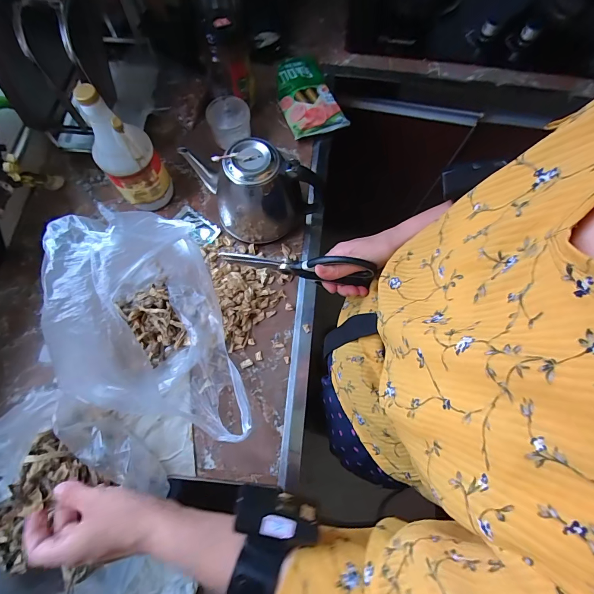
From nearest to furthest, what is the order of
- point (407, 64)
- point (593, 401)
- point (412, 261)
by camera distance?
point (593, 401)
point (412, 261)
point (407, 64)

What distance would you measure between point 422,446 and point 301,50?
0.820m

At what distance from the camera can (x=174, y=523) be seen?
0.931 feet

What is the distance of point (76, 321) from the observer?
14.19 inches

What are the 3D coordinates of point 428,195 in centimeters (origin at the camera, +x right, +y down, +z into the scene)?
(41.1, -31.9, 103.5)

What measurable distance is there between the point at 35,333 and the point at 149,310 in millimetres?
194

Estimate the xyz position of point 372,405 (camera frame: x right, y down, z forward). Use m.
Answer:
(0.084, 0.121, 0.370)

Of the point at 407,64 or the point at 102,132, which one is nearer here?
the point at 102,132

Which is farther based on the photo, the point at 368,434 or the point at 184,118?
the point at 184,118

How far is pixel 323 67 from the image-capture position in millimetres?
732

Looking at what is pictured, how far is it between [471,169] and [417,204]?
2.494 feet

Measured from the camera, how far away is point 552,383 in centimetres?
14.6

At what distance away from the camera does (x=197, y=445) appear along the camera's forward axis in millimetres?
495

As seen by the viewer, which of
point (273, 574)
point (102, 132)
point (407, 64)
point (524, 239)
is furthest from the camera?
point (407, 64)

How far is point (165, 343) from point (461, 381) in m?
0.446

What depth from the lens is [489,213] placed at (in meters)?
0.254

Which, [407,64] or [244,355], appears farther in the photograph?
[407,64]

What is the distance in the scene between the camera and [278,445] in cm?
49.9

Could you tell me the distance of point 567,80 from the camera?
28.94 inches

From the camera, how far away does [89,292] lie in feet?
1.134

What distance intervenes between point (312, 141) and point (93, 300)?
51.2 cm

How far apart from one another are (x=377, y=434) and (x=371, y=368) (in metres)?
0.079

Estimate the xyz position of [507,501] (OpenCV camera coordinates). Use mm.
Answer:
(105, 102, 164)
